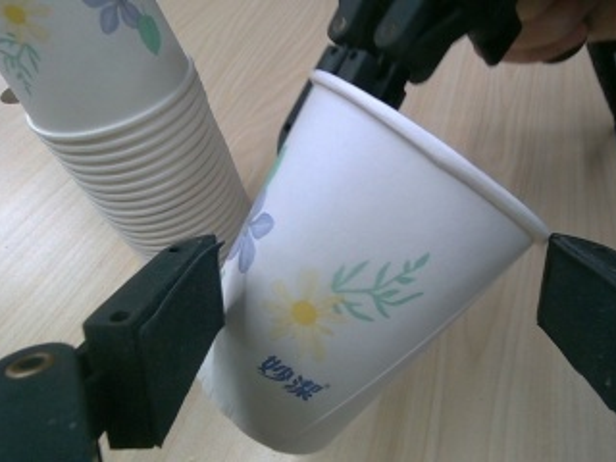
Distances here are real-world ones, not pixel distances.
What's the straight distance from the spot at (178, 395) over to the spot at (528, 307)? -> 178 mm.
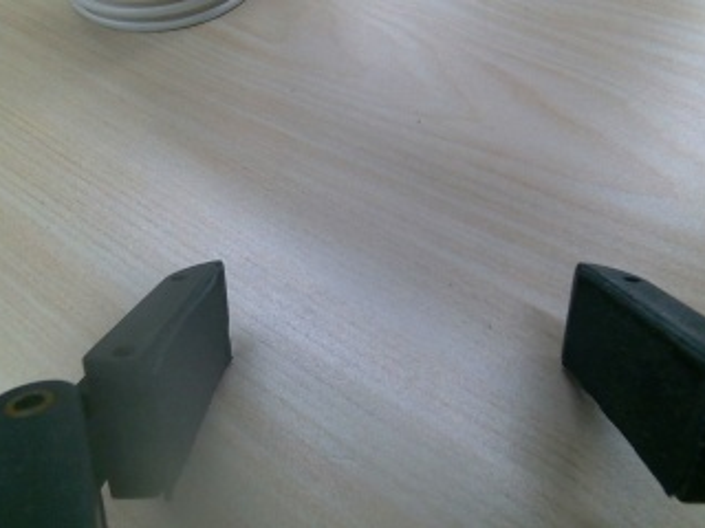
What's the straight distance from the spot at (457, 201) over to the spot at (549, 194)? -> 25 mm.
